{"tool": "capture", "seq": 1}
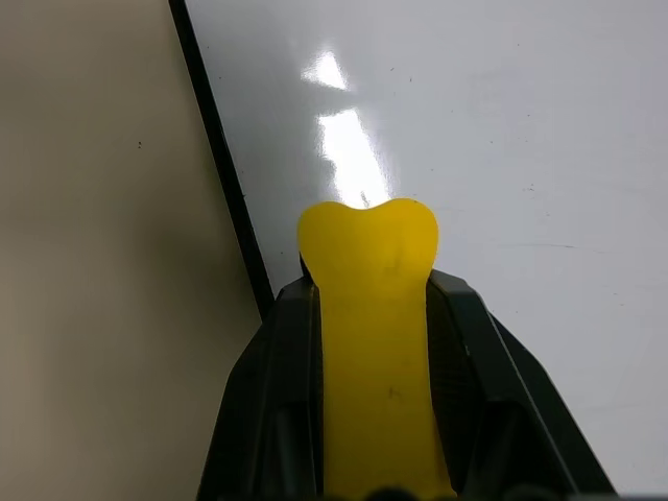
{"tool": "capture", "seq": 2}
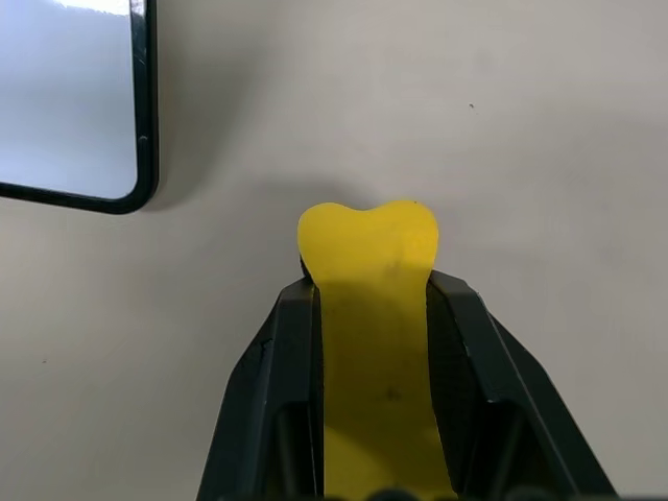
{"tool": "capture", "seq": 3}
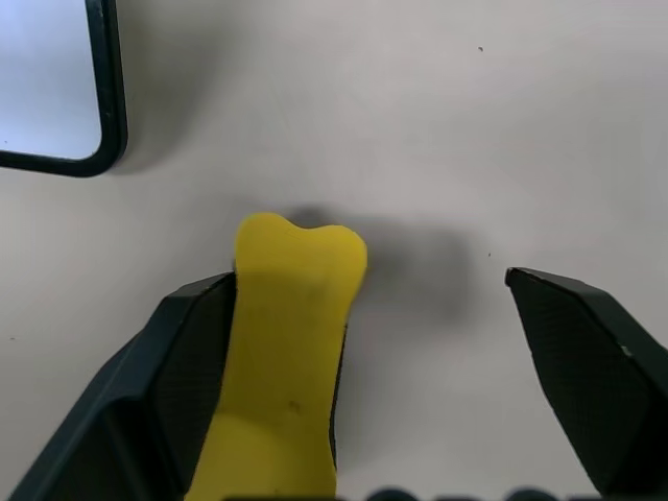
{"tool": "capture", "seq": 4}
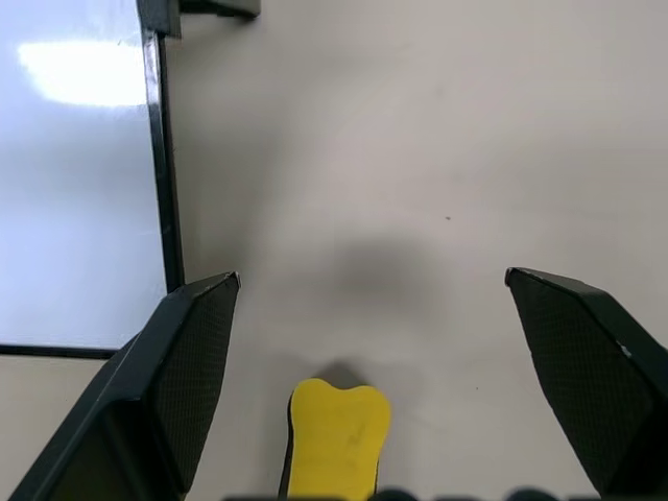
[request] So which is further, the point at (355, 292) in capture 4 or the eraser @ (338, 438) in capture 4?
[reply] point at (355, 292) in capture 4
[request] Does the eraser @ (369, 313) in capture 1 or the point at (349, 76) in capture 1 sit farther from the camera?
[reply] point at (349, 76) in capture 1
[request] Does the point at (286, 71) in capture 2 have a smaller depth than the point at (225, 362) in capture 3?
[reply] No
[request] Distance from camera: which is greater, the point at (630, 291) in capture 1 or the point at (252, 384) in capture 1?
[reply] point at (630, 291) in capture 1
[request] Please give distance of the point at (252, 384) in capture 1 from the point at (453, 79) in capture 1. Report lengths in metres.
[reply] 0.10
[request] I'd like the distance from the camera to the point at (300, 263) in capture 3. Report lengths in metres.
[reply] 0.10
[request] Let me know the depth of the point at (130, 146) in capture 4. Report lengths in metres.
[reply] 0.13
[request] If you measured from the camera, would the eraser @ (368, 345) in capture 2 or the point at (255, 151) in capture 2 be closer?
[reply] eraser @ (368, 345) in capture 2
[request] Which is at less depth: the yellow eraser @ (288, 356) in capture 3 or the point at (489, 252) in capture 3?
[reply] yellow eraser @ (288, 356) in capture 3
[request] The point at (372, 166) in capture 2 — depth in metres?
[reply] 0.13
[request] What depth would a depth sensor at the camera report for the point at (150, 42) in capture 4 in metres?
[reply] 0.12
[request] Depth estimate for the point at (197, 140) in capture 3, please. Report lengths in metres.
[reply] 0.12
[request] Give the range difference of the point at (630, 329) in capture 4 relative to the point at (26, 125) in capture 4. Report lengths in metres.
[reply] -0.06
